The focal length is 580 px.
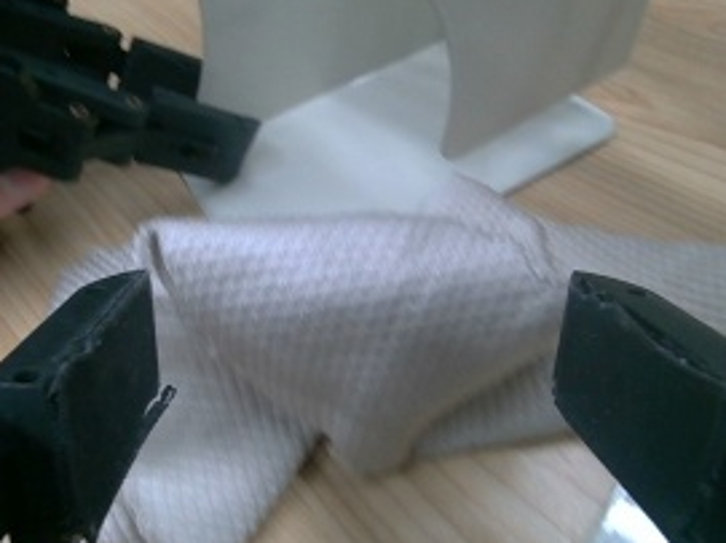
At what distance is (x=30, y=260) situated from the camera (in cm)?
19.5

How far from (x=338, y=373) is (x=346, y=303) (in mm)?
16

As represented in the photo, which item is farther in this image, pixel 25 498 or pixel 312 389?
pixel 312 389

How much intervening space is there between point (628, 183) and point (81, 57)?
18.7 cm

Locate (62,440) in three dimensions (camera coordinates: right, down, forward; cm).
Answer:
(-3.4, 1.9, 6.2)

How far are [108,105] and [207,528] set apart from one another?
113 millimetres

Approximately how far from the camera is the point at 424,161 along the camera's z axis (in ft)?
0.68

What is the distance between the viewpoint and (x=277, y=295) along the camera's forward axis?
0.367 ft

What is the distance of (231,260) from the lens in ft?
0.37

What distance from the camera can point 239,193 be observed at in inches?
8.09

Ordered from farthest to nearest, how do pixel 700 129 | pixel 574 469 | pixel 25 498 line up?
pixel 700 129, pixel 574 469, pixel 25 498

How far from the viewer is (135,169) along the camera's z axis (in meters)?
0.22

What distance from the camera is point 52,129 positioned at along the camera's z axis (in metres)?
0.14

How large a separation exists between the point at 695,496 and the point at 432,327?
0.05 metres

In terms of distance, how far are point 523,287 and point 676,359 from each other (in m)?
0.04

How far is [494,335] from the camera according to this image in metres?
0.12

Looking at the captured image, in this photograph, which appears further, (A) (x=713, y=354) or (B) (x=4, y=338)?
(B) (x=4, y=338)

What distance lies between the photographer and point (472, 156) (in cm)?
20.5

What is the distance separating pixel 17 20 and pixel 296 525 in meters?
0.17

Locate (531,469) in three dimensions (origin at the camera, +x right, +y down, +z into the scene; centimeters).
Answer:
(3.9, 4.7, 13.9)

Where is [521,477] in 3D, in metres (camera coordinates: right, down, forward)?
(0.037, 0.048, 0.138)

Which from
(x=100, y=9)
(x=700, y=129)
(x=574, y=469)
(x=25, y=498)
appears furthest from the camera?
(x=100, y=9)

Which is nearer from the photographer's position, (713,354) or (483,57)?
(713,354)
